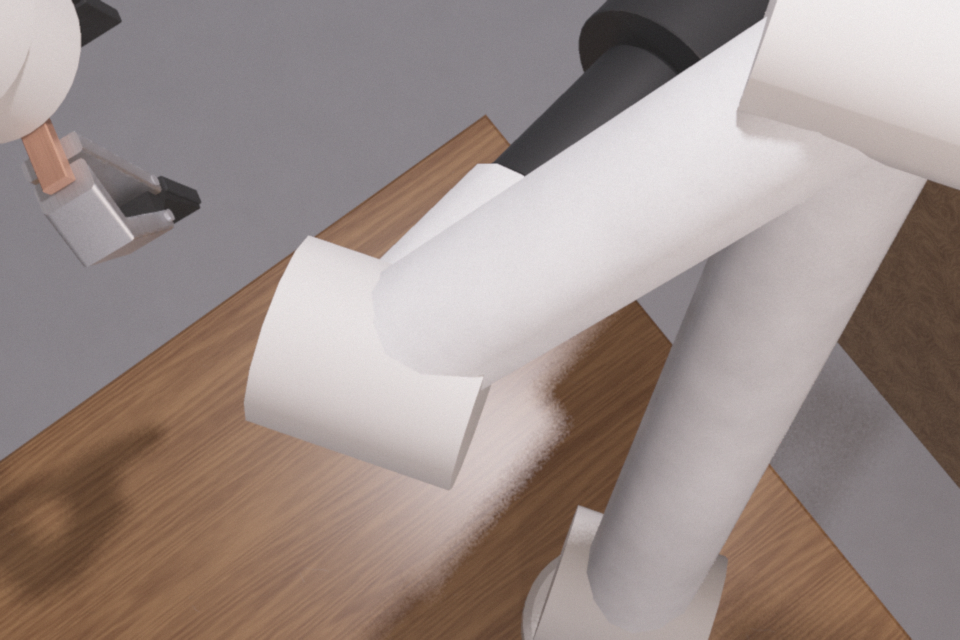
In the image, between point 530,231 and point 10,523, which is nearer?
point 530,231

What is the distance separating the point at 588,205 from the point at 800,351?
9.7 centimetres

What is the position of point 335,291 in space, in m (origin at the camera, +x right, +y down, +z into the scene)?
(-0.043, -0.008, 0.515)

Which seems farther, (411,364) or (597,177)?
(411,364)

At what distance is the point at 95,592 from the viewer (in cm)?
89.4

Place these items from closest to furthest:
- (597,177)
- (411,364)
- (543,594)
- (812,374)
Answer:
(597,177), (411,364), (812,374), (543,594)

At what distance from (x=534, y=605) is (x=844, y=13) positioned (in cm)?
49.9

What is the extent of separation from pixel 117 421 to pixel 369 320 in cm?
43.8

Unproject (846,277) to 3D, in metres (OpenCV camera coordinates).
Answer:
(0.104, -0.012, 0.493)

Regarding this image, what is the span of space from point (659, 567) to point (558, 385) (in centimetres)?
27.6

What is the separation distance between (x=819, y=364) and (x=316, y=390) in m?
0.16

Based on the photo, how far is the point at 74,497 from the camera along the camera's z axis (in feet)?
2.97

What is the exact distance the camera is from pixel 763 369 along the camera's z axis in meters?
0.53

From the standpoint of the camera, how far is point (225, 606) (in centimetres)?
89.3

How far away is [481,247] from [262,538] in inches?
17.66

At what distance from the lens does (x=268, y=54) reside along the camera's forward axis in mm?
1795

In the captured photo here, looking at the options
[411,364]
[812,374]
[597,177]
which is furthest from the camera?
[812,374]

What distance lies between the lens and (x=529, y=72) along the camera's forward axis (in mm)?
1794

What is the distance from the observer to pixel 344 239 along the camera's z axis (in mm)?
943

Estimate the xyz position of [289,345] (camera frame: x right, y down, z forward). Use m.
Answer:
(-0.056, 0.007, 0.511)

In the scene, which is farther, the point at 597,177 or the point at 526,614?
the point at 526,614

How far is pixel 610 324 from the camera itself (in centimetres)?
93.4

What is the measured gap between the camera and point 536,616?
0.86 meters
